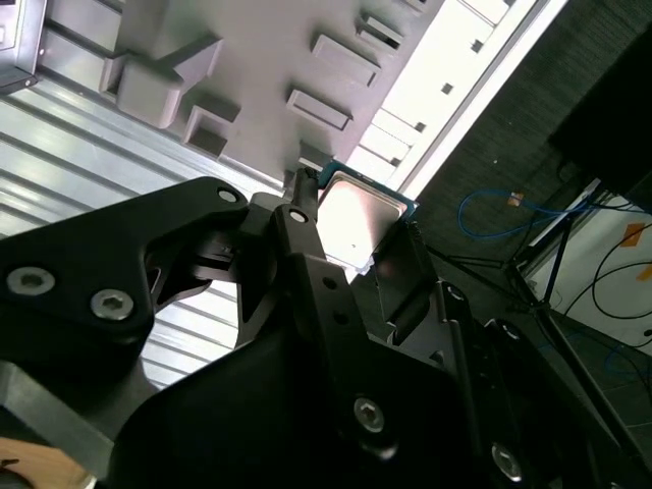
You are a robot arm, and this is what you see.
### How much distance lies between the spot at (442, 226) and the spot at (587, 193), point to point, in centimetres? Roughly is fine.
46 cm.

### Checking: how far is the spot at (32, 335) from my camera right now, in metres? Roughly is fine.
0.06 m.

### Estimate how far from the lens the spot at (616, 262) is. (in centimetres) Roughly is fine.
135 cm.

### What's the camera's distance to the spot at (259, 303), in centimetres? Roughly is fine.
10 cm.

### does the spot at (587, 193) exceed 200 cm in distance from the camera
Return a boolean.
False

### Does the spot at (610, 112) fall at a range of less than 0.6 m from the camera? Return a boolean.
False

